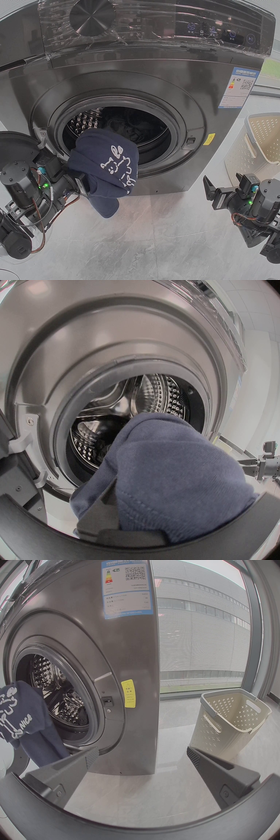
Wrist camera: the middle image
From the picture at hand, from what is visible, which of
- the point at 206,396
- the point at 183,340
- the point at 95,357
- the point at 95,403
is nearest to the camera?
the point at 95,357

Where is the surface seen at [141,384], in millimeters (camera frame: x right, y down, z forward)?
(8, -152, 396)

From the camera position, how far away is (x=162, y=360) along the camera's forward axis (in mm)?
100

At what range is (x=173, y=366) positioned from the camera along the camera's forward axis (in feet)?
0.351

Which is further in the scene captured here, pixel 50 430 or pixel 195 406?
pixel 195 406

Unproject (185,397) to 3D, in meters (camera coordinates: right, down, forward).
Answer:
(0.102, -0.049, 0.198)

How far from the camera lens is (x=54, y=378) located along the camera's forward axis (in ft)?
0.221

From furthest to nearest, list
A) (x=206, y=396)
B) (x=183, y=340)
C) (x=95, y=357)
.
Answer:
1. (x=206, y=396)
2. (x=183, y=340)
3. (x=95, y=357)

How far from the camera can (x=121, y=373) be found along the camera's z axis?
0.292 ft

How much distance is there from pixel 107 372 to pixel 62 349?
2.05 inches

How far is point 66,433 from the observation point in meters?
0.092

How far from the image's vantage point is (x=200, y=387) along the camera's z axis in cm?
13.9

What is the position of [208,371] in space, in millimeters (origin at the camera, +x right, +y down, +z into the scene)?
(123, -85, 137)

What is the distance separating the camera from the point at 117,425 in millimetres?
424

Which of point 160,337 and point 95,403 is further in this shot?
point 95,403

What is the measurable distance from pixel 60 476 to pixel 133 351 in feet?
0.702

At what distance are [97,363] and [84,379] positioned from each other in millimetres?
21

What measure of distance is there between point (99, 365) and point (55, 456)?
0.426ft

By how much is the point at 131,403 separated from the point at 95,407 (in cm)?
15.4

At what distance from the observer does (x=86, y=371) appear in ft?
0.259

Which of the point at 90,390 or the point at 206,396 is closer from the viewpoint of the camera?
the point at 90,390

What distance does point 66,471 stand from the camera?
114mm

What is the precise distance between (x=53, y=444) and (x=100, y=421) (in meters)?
0.315
